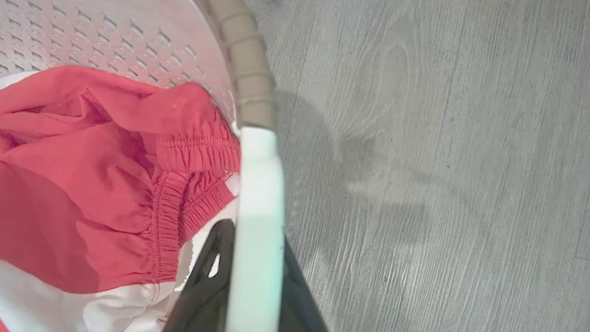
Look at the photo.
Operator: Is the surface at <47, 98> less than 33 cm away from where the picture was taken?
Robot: Yes
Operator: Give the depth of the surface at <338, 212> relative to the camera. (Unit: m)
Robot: 0.459 m.
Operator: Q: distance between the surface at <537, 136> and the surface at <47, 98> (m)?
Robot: The distance is about 0.512 m.
